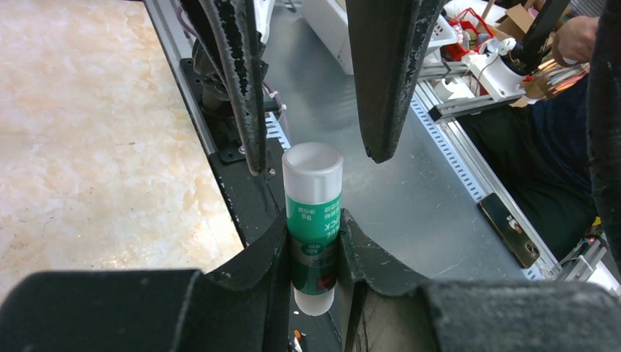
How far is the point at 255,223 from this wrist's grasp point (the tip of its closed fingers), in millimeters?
291

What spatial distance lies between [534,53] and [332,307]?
857 mm

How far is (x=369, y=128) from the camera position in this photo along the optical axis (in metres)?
0.10

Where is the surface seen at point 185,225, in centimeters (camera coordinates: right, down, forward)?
(-16.0, 6.1, 38.9)

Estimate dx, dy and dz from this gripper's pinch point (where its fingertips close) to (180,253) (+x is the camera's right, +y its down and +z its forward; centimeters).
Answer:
(-15.9, 7.1, 22.1)

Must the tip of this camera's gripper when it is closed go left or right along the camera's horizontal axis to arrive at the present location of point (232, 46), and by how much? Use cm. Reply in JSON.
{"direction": "left", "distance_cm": 1.9}

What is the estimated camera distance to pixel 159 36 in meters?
0.52

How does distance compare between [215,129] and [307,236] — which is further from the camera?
[215,129]

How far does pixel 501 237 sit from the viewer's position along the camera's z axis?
0.61 meters

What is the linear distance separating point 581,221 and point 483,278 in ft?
1.40

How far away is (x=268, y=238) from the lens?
0.11 meters

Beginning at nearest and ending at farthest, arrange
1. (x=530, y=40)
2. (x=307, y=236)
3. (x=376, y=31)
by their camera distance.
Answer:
(x=376, y=31)
(x=307, y=236)
(x=530, y=40)

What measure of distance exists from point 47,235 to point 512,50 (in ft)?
3.38

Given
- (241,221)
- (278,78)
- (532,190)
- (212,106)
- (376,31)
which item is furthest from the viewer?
(532,190)

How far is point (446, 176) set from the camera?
64.9cm

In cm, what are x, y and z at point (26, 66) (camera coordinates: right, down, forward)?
(-37.3, -14.2, 40.4)

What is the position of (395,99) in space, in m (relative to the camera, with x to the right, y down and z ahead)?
(0.022, -0.021, 0.087)

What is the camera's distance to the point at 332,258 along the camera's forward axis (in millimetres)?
121

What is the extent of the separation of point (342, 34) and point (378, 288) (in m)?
0.62

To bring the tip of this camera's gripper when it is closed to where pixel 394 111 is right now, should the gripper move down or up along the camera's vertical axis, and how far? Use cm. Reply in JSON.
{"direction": "up", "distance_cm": 3.7}

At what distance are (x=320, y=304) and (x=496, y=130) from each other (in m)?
0.82

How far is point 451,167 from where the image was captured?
67.1cm

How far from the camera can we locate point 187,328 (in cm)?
3.6

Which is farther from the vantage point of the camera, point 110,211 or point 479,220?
point 479,220

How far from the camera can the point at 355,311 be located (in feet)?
0.26

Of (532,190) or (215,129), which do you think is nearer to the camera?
(215,129)
